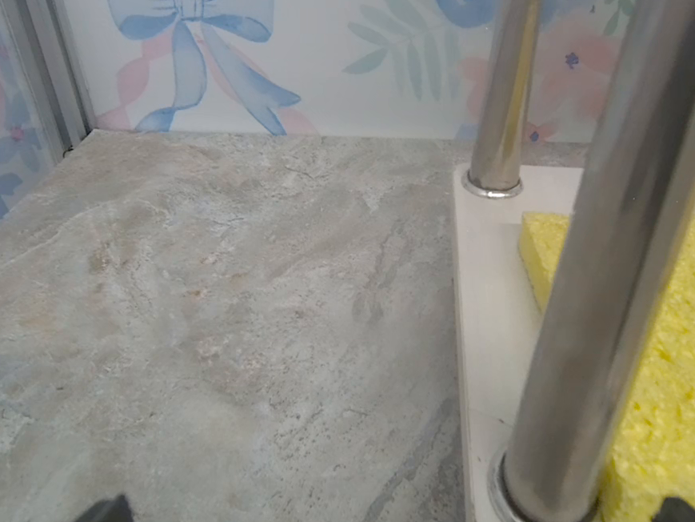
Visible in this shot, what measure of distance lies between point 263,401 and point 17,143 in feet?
1.164

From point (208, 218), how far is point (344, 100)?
0.181 m

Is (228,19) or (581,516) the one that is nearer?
(581,516)

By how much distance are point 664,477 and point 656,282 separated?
0.219ft

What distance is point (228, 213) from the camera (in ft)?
1.245

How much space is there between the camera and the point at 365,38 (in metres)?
0.454

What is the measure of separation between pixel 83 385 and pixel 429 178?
258 mm

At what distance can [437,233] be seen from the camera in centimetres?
35.4

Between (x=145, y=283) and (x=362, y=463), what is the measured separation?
16.9 centimetres

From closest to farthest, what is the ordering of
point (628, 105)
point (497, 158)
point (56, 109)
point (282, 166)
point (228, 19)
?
point (628, 105), point (497, 158), point (282, 166), point (228, 19), point (56, 109)

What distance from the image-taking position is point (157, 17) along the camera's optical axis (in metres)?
0.464

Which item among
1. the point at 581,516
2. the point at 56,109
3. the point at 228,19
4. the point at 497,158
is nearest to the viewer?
the point at 581,516

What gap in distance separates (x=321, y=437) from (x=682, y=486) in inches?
5.82

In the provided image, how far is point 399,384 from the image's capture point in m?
0.261

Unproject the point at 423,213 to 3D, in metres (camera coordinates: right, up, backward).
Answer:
(0.054, 0.032, -0.372)

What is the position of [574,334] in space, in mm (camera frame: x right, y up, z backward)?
(45, -13, -104)

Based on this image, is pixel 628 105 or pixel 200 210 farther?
pixel 200 210

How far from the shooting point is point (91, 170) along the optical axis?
430mm

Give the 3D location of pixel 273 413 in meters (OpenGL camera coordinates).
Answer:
(-0.032, -0.064, -0.254)

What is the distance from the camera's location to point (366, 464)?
0.232 meters

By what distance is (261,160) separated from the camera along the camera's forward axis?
0.436 m

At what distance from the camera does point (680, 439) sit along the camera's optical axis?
0.139 m

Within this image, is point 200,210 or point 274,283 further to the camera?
point 200,210
